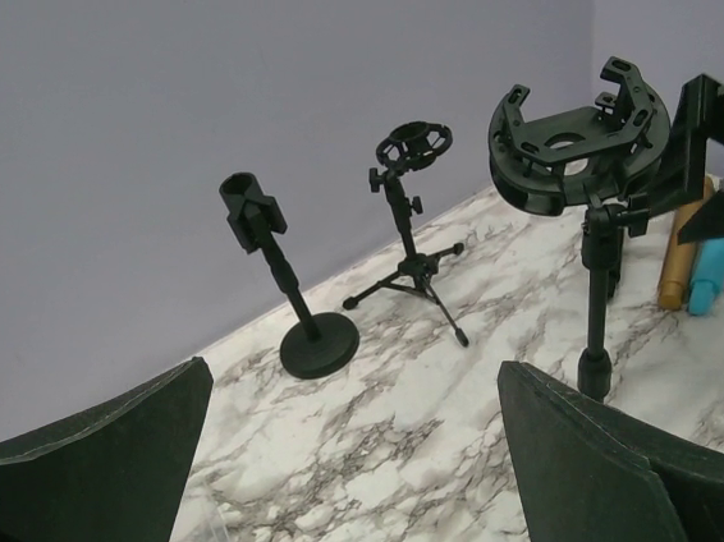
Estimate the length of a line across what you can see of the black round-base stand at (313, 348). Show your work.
Real span ≈ 10.5 cm
Opposite edges: (283, 363), (356, 329)
Span in the image = √((356 − 283)² + (363 − 329)²) = 81 px
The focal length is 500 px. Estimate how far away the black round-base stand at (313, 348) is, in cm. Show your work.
Depth = focal length × real span / span in the image = 500 × 10.5 / 81 = 64.8 cm
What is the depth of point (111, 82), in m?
0.533
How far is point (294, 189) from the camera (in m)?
0.699
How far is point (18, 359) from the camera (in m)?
0.626
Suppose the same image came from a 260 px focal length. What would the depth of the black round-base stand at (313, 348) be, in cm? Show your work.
Depth = focal length × real span / span in the image = 260 × 10.5 / 81 = 33.7 cm
